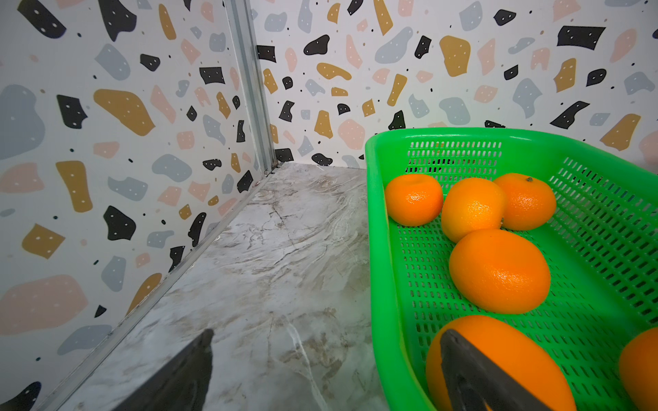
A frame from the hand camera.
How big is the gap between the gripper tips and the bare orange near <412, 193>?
9.1 inches
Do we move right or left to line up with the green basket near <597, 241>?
Right
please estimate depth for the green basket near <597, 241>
9.2 inches
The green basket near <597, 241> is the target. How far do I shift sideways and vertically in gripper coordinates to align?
Right 10.9 inches and down 1.6 inches
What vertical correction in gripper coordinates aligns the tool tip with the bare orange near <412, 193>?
Down 0.8 inches
